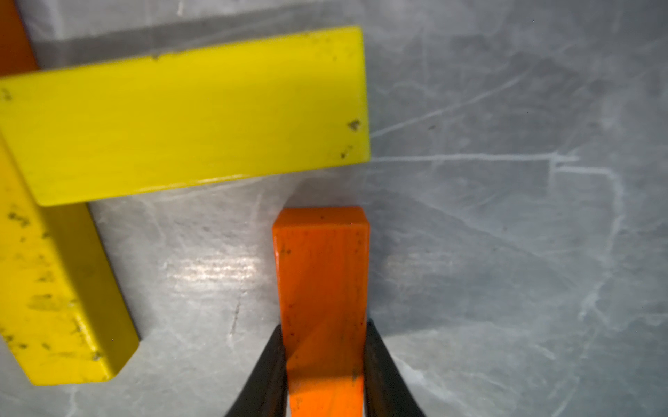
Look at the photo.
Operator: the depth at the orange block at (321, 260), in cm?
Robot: It's 7.1 centimeters away.
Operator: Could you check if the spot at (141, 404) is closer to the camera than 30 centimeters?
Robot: yes
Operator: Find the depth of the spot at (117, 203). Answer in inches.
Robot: 3.1 inches from the camera.
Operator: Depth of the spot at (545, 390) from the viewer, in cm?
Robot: 11.3 centimeters or so.
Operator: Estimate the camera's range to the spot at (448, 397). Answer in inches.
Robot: I'd say 4.4 inches.
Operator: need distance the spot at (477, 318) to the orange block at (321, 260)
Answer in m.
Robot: The distance is about 0.076 meters.
